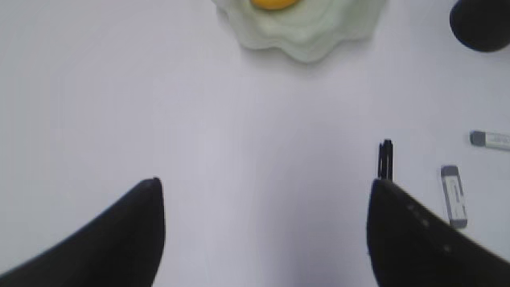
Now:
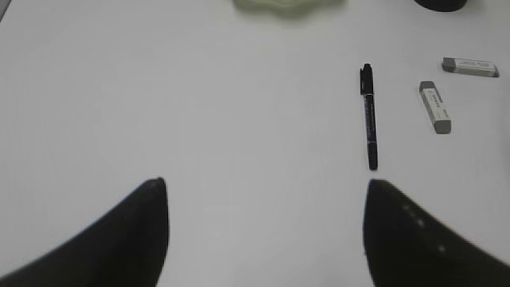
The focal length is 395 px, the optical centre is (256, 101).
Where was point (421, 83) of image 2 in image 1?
[444, 167]
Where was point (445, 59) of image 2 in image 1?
[475, 133]
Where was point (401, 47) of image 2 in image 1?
[428, 107]
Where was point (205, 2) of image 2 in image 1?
[208, 36]
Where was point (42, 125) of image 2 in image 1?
[57, 222]
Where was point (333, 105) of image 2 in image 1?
[349, 193]
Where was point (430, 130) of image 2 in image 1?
hidden
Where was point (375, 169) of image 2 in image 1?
hidden
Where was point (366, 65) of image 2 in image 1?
[387, 141]
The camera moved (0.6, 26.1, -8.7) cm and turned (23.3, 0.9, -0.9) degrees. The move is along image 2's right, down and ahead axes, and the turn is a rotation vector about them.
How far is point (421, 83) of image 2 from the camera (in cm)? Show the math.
In image 1: (444, 167)
Lens distortion: small
With the camera's turn undone = (444, 167) rotated by (-23.3, -0.9, 0.9) degrees = (466, 358)
Shift in y = 358 - 83 = 275 px
Pixels from centre = 358 - 101 = 257 px
Depth = (focal length * move down - pixels from centre * move ahead) / shift = (395 * 26.1 - 257 * (-8.7)) / 275 = (10309.5 - (-2235.9)) / 275 = 12545.4 / 275 = 45.6 cm
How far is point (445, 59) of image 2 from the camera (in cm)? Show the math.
In image 1: (475, 133)
Lens distortion: small
With the camera's turn undone = (475, 133) rotated by (-23.3, -0.9, 0.9) degrees = (493, 313)
Shift in y = 313 - 59 = 254 px
Pixels from centre = 313 - 101 = 212 px
Depth = (focal length * move down - pixels from centre * move ahead) / shift = (395 * 26.1 - 212 * (-8.7)) / 254 = (10309.5 - (-1844.4)) / 254 = 12153.9 / 254 = 47.9 cm
